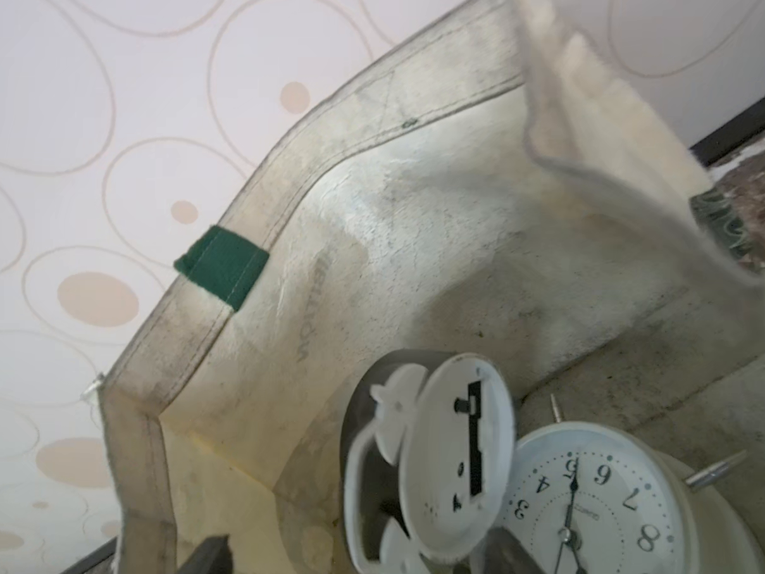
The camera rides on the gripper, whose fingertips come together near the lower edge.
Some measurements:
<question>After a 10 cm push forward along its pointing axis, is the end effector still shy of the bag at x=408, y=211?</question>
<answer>Yes.</answer>
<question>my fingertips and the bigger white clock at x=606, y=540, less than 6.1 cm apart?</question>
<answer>No.</answer>
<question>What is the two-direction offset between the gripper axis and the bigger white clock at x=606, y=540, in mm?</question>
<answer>Shift 104 mm right and 73 mm down.</answer>
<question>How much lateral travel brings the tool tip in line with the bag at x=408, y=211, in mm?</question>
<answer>My estimate is 28 mm right.</answer>
